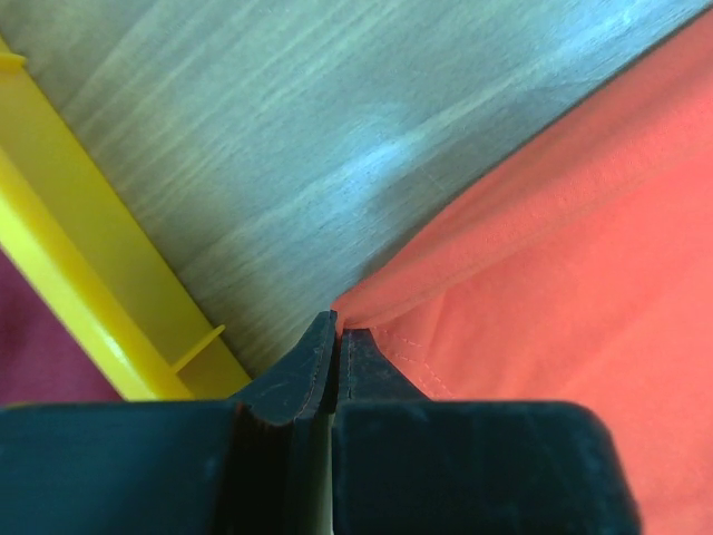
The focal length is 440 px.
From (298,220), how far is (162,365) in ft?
0.234

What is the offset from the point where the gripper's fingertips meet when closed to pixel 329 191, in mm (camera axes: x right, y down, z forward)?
(-6, -48, 16)

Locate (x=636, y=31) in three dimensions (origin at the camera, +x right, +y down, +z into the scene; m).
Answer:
(0.086, -0.075, 0.134)

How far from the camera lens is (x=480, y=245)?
142 mm

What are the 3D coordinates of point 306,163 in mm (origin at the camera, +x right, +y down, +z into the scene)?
(-20, -42, 164)

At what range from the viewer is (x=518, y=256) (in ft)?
0.504

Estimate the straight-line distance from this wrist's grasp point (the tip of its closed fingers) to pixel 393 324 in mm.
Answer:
27

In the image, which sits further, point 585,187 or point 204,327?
point 204,327

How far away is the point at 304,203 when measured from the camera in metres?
0.169

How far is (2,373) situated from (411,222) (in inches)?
6.03

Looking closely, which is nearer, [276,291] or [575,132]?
[575,132]

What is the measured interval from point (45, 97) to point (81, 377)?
4.44 inches

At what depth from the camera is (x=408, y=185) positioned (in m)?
0.160

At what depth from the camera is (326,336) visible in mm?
116

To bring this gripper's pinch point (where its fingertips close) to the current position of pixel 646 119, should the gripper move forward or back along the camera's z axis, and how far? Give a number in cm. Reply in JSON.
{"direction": "back", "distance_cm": 1.8}

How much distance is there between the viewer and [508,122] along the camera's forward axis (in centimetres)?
14.8

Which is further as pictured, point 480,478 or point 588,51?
point 588,51

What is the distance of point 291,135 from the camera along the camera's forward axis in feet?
0.531

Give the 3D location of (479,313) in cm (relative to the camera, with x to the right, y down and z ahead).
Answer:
(4.5, 1.5, 16.4)

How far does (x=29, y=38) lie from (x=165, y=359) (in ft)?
0.450

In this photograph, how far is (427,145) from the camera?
0.155 meters

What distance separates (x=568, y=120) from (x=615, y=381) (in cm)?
9.8

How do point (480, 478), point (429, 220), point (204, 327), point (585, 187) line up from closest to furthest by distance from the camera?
point (480, 478)
point (585, 187)
point (429, 220)
point (204, 327)

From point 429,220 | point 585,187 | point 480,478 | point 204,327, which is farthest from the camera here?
point 204,327

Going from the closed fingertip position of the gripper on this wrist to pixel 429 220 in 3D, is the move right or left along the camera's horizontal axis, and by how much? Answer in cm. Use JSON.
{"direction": "right", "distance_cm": 3.2}

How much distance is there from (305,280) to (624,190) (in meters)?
0.118

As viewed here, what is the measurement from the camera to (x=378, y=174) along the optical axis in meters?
0.161
